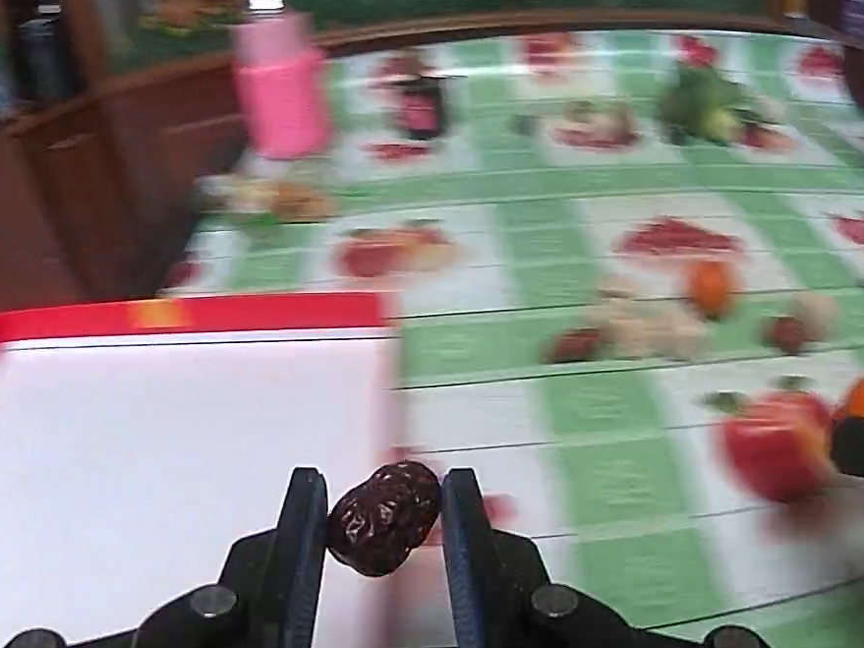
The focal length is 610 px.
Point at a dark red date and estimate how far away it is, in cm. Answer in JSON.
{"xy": [380, 522], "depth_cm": 11.8}
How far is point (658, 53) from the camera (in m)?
0.64
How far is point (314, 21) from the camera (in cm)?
132.3
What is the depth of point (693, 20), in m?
1.22
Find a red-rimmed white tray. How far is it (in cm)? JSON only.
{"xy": [86, 469], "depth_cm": 26.6}
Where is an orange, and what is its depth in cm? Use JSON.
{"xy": [709, 287], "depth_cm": 30.0}
